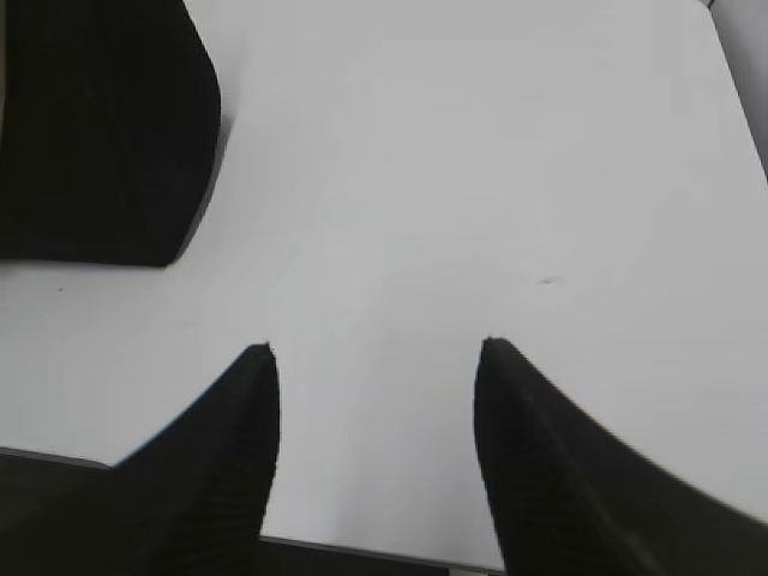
Query: What move in the gripper's own frame would carry the fingertips to the bag @ <102, 133> in metres?
Result: Travel 0.144 m left, 0.007 m up and 0.220 m forward.
